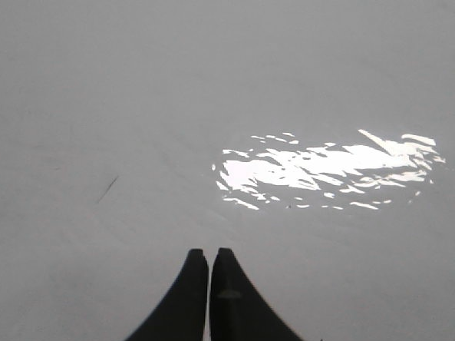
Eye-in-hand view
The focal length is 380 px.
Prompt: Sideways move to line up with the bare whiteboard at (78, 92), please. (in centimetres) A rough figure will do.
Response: 7 left

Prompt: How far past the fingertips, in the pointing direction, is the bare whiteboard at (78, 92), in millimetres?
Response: 123

